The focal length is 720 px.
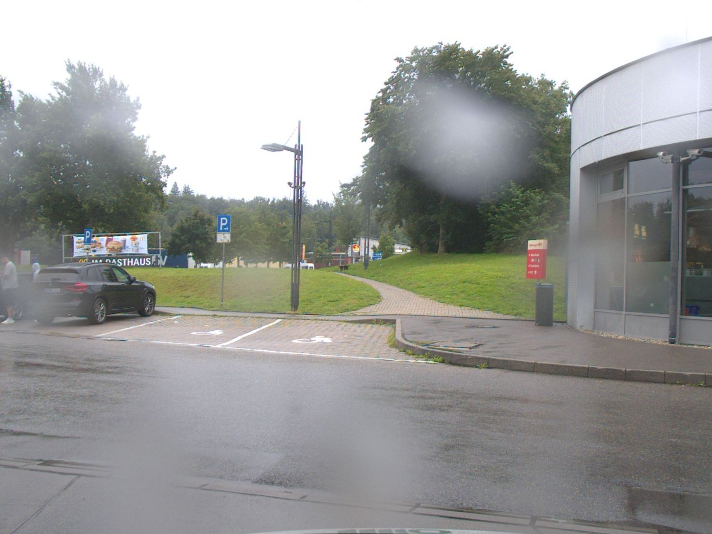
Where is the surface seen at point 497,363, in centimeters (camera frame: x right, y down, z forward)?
(219, 142, 1113)

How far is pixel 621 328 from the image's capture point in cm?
1564

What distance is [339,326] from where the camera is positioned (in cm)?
1841

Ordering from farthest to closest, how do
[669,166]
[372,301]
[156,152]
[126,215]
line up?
[126,215]
[156,152]
[372,301]
[669,166]

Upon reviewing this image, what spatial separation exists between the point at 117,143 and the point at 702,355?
47.2 metres

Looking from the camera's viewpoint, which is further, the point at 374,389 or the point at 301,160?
the point at 301,160

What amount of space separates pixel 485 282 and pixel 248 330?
1322cm

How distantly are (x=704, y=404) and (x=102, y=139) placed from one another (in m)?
47.2

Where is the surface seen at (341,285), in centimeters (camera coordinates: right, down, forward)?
(-55, 66, 2755)

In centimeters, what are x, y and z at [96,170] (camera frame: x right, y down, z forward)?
(-1832, -650, 5072)

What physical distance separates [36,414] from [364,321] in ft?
40.8

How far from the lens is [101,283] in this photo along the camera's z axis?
798 inches

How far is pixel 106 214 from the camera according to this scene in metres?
57.4

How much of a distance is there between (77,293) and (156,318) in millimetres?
3146

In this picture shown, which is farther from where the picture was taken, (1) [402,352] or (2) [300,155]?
(2) [300,155]

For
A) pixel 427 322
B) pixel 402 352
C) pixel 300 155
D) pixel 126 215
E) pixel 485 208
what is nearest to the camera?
pixel 402 352

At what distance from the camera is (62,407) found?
25.7 feet

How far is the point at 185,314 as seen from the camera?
22848 mm

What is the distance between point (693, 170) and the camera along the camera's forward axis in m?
16.5

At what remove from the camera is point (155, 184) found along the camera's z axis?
53073 mm

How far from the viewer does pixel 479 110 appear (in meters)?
41.5

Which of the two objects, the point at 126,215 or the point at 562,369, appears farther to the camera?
the point at 126,215

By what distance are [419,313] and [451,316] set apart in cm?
102
